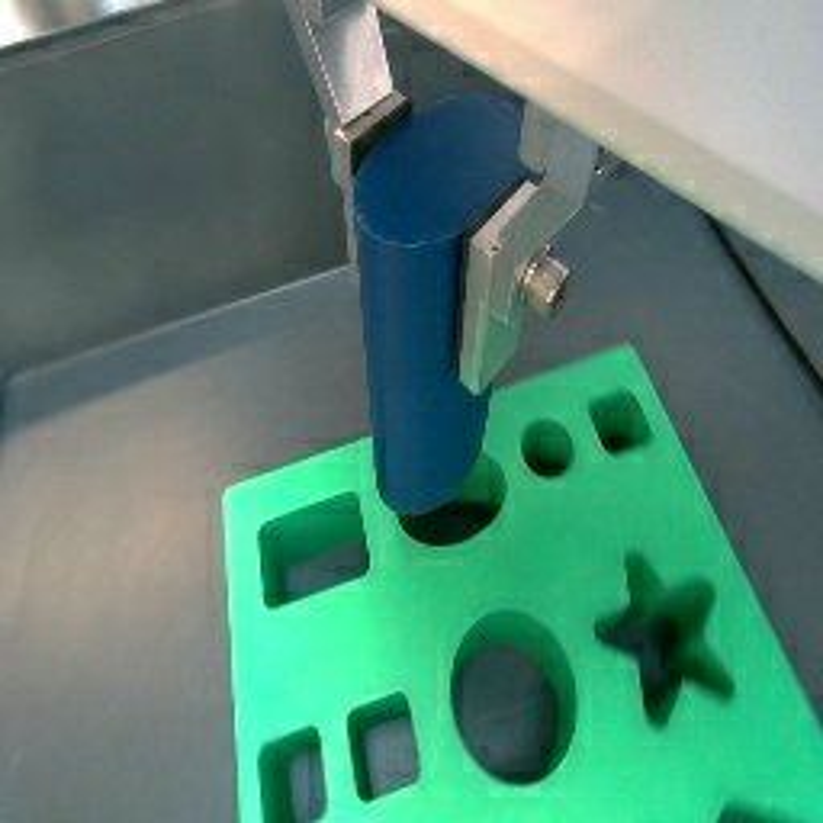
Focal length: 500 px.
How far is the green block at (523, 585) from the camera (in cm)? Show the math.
Physical size ≈ 23.7 cm
Opposite edges: (229, 585), (747, 585)
Apparent size = 747 - 229 = 518 px
Distance from the camera = focal length × physical size / apparent size = 500 × 23.7 / 518 = 22.9 cm
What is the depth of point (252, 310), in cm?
38.0
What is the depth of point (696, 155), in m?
0.07
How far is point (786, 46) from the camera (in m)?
0.06
